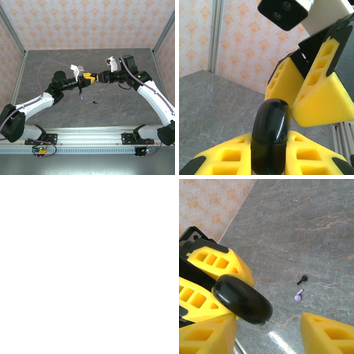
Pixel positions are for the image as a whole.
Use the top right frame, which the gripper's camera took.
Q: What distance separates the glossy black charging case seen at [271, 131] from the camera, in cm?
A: 7.2 centimetres
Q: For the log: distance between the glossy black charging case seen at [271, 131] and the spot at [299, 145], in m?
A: 0.015 metres
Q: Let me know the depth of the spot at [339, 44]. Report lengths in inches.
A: 3.6 inches
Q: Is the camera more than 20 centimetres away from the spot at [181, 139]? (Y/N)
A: Y
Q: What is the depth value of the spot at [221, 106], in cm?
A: 54.6 centimetres
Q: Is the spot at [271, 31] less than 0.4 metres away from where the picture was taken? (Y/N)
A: N
